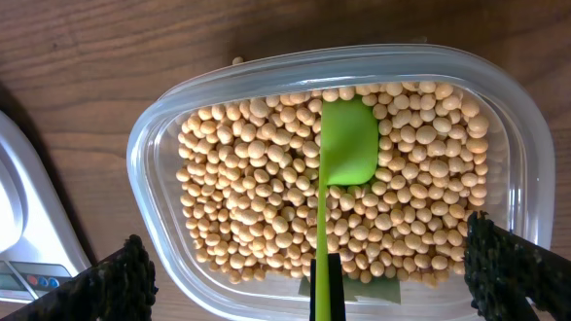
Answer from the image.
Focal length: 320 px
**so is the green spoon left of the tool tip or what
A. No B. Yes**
A.

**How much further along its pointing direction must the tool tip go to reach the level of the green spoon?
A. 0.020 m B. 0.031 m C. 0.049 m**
C.

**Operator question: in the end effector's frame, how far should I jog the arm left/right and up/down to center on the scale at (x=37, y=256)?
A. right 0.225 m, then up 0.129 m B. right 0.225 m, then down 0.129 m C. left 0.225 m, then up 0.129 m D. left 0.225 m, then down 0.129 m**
D.

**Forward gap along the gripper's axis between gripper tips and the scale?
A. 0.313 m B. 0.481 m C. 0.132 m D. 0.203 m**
C.

